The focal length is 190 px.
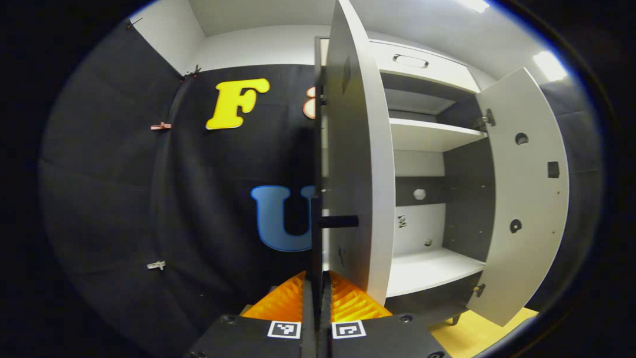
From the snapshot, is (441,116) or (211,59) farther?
(211,59)

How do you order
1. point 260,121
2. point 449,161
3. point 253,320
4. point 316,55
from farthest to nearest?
point 260,121, point 449,161, point 316,55, point 253,320

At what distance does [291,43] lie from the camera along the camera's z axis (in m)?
0.855

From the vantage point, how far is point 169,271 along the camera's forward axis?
1.850 ft

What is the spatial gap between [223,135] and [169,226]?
20.77 inches

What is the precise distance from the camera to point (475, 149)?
451 mm

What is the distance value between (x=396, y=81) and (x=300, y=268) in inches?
33.07

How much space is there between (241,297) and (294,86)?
117.6 centimetres

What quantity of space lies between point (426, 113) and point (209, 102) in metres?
0.980

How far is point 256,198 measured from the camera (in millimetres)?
720

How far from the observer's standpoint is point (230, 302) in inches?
25.90

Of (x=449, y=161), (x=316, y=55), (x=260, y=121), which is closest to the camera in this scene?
(x=316, y=55)

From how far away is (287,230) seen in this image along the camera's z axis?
71.4 cm

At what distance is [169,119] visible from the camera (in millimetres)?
647

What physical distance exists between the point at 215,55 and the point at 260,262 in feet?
4.402

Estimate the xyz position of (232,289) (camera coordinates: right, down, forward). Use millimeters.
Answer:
(-402, 586, 668)

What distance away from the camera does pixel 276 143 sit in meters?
0.750

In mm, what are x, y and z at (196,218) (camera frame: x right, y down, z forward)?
(-517, 189, 666)

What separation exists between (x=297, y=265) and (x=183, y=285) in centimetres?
60.7

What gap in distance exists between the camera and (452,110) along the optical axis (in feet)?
1.756

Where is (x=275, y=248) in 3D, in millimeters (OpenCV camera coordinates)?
(-175, 319, 705)

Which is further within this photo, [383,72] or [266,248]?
[266,248]

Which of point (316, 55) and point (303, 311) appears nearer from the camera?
point (303, 311)
